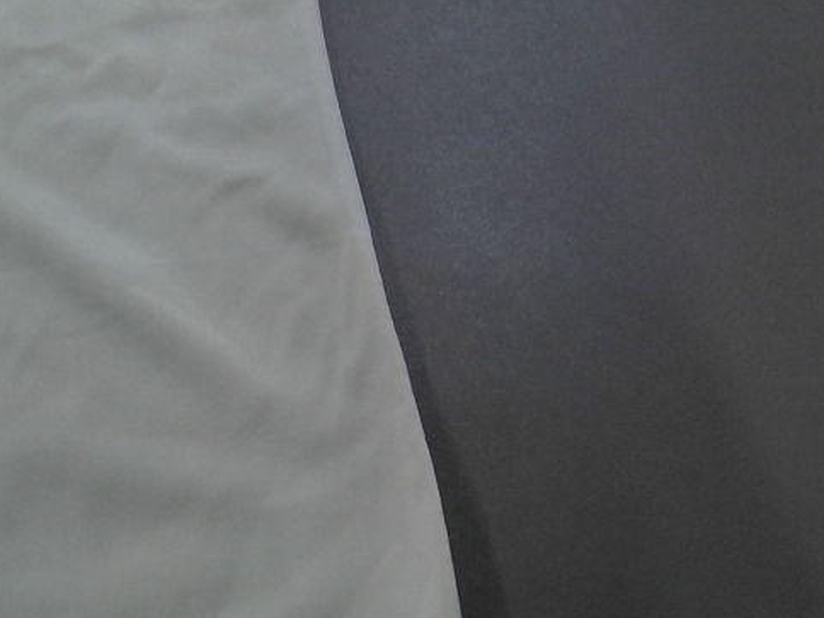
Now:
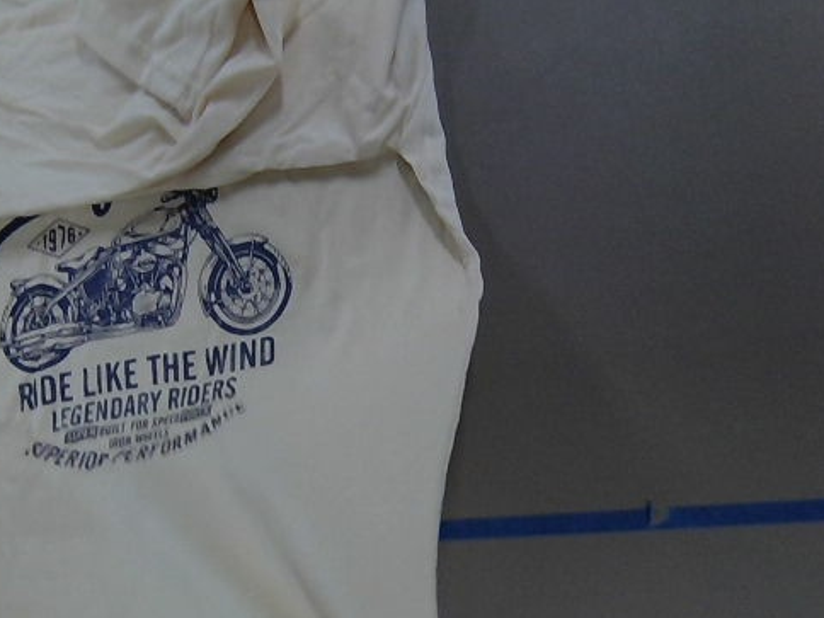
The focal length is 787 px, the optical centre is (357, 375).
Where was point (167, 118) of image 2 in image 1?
out of view
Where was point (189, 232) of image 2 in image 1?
out of view
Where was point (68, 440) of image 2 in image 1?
out of view
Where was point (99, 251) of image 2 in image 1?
out of view
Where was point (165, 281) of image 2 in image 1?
out of view
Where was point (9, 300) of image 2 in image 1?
out of view
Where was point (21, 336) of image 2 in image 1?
out of view
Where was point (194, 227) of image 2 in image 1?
out of view
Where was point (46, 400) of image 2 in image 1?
out of view
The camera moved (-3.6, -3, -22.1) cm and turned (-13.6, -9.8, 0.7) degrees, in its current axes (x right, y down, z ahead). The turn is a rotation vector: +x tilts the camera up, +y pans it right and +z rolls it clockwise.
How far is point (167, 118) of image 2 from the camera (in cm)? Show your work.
In image 1: out of view, so can't triangulate
Depth by eye ≈ 44.1 cm
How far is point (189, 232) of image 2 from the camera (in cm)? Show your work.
In image 1: out of view, so can't triangulate
Depth by eye ≈ 43.6 cm
